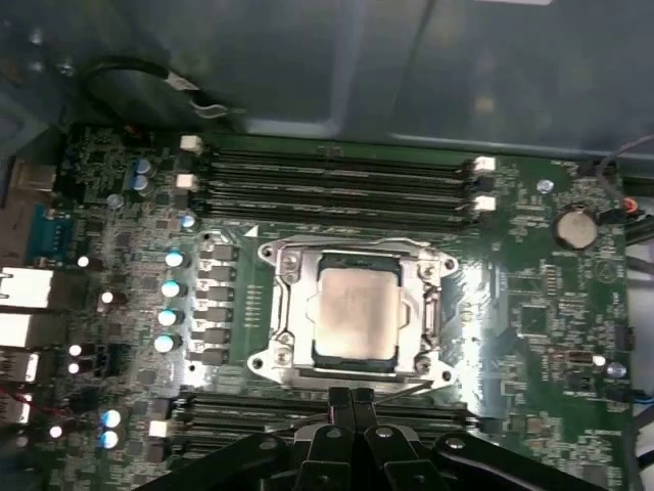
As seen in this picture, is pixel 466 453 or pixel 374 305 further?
pixel 374 305

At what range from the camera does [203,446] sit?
0.609 ft

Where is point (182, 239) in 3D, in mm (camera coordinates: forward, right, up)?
(208, -73, 5)

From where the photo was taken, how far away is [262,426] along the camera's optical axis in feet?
0.631

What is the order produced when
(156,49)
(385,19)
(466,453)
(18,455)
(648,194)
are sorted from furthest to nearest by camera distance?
(648,194) → (18,455) → (156,49) → (385,19) → (466,453)

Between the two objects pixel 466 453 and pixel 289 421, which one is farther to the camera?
pixel 289 421

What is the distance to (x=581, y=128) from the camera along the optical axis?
0.629 ft

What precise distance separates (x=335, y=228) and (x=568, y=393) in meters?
0.144

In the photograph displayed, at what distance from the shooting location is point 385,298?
0.652ft

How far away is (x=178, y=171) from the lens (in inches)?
7.87

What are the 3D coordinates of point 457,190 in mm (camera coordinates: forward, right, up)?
(212, 69, 31)

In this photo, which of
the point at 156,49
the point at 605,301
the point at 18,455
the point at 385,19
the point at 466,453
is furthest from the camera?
the point at 605,301

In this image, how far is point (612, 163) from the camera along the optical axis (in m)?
0.214

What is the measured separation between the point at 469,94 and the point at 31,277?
0.205 m

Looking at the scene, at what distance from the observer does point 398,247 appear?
0.208 metres

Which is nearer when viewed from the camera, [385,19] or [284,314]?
[385,19]

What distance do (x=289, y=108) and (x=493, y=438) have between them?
0.618 feet

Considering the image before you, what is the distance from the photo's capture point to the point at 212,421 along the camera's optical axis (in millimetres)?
193

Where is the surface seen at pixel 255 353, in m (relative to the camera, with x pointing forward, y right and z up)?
(0.201, -0.034, -0.051)

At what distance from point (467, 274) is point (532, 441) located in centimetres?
8.7

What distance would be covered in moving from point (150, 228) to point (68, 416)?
97mm

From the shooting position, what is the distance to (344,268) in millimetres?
202

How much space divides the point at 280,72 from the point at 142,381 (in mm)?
157
